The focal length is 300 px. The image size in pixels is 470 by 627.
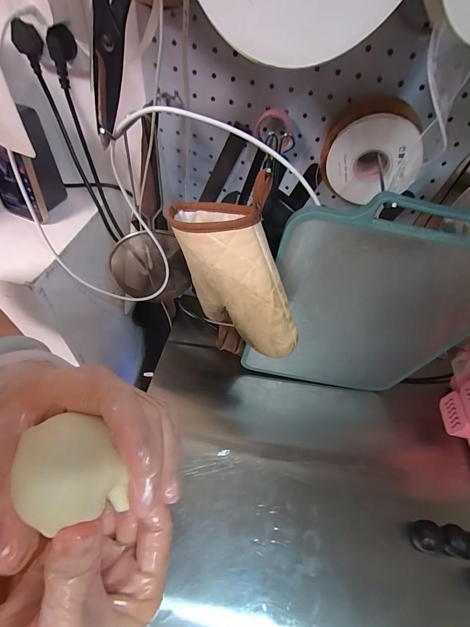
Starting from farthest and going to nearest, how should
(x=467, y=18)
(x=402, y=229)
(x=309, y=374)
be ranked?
(x=309, y=374) → (x=402, y=229) → (x=467, y=18)

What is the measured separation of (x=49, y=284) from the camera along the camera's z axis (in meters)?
0.406

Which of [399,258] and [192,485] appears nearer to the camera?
[399,258]

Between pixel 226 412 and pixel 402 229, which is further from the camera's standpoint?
pixel 226 412

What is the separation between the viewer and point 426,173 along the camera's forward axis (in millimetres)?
415

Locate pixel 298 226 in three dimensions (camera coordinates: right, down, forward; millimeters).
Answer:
(66, -90, 309)

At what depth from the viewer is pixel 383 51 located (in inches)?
12.75

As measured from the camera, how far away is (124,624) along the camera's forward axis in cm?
14.2

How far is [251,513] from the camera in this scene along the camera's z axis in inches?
17.16

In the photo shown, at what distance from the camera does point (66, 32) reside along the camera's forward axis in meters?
0.360

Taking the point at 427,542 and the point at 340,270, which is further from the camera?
the point at 427,542

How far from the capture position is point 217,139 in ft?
1.432

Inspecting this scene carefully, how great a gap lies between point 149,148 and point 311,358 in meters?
0.393

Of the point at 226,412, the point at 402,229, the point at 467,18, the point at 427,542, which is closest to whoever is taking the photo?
the point at 467,18

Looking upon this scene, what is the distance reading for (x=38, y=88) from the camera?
0.423m

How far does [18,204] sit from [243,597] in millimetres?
621

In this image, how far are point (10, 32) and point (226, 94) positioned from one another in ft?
0.895

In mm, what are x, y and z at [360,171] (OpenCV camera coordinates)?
(156, -177, 370)

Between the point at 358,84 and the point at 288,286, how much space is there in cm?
25.3

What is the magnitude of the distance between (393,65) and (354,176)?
118 millimetres

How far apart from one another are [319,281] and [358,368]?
0.232m

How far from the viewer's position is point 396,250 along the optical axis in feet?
1.021

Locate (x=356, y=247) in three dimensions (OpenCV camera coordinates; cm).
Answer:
(12.9, -7.0, 31.7)
